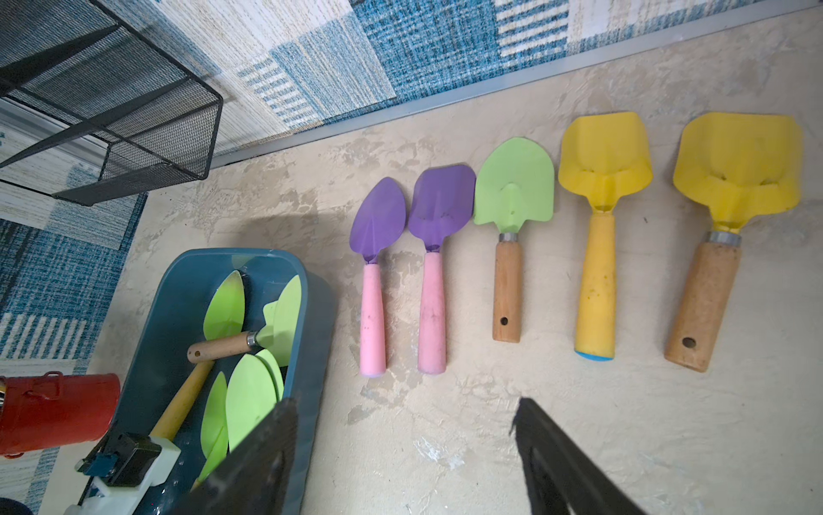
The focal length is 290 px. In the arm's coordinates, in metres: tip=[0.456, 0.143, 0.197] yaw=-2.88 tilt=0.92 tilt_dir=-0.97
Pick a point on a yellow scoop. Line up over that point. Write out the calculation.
Yellow scoop: at (738, 167)
Spot straight below the gripper: (492, 397)
Gap right in the image ≈ 0.187 m
Gap up in the image ≈ 0.142 m
Image right, in the arm's axes = (cos(yaw), sin(yaw)) = (cos(-2.88), sin(-2.88)) = (-0.966, -0.259)
Image up, in the arm's axes = (-sin(yaw), cos(yaw)) = (0.259, -0.966)
Move = gap right × image right + gap up × image up = 0.187 × (-0.966, -0.259) + 0.142 × (0.259, -0.966) = (-0.144, -0.186) m
New position = tip + move = (0.456, 0.143) + (-0.144, -0.186) = (0.312, -0.043) m
Distance to move = √((-0.144)² + (-0.186)²) = 0.235 m
Lined up to begin with (within 0.02 m)? 0.235 ≥ 0.02, so no
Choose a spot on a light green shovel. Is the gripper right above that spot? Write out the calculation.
Light green shovel: at (515, 177)
Spot straight below the gripper: (492, 397)
Gap right in the image ≈ 0.043 m
Gap up in the image ≈ 0.181 m
Image right, in the arm's axes = (cos(yaw), sin(yaw)) = (cos(-2.88), sin(-2.88)) = (-0.966, -0.259)
Image up, in the arm's axes = (-sin(yaw), cos(yaw)) = (0.259, -0.966)
Move = gap right × image right + gap up × image up = 0.043 × (-0.966, -0.259) + 0.181 × (0.259, -0.966) = (0.005, -0.186) m
New position = tip + move = (0.456, 0.143) + (0.005, -0.186) = (0.461, -0.043) m
Distance to move = √(0.005² + (-0.186)²) = 0.186 m
Lined up (within 0.02 m)? 0.186 ≥ 0.02, so no
